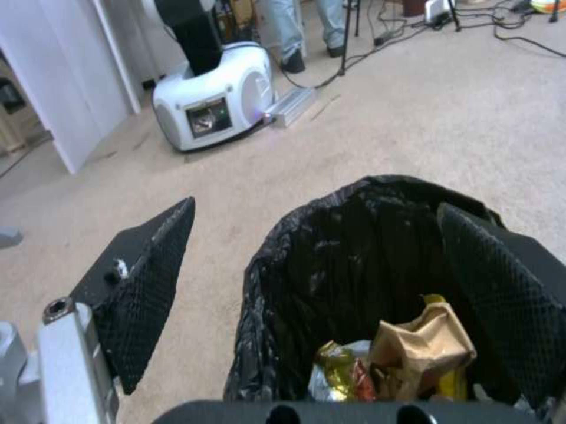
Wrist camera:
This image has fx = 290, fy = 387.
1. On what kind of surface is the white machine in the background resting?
It is resting on a light beige floor that appears to be carpeted.
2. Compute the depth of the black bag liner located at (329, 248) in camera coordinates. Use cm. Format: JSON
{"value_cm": 34.9}
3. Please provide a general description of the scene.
A bin lined with a black bag stands in the foreground, holding crumpled brown paper and shiny wrappers, with dark textured gripper fingers on either side. Behind it, a white and black machine rests on the floor near the legs of a person in jeans. Cables and thin black stand legs are visible in the background.
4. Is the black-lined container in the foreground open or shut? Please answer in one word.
Open
